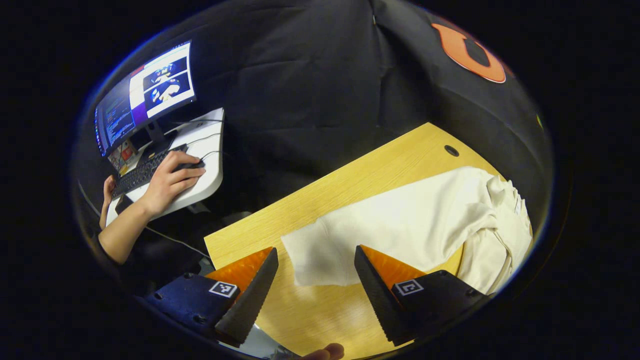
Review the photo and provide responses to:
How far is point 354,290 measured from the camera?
150 mm

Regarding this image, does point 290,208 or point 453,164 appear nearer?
point 290,208

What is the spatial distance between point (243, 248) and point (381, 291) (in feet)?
0.574

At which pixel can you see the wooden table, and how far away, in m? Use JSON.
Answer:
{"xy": [320, 195], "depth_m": 0.237}

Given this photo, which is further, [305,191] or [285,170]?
[285,170]

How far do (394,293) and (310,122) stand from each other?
671mm

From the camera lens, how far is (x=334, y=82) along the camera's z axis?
1.607 ft

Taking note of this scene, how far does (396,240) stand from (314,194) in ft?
0.469

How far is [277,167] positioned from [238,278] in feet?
2.452

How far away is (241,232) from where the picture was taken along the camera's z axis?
0.190 metres

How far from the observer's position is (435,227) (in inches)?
7.80

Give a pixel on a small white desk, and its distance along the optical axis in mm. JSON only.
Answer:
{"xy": [212, 160], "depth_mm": 286}

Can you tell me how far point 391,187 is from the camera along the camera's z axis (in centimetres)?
25.5

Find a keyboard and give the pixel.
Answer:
(145,170)

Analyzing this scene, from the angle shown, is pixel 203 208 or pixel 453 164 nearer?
pixel 453 164

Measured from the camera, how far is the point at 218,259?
16.0 cm

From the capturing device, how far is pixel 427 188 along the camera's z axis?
25.1 cm

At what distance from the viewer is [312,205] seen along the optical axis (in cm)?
22.5

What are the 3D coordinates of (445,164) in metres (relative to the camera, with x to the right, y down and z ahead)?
(0.316, -0.051, 0.308)

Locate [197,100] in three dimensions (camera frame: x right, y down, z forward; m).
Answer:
(-0.499, -0.384, 0.425)
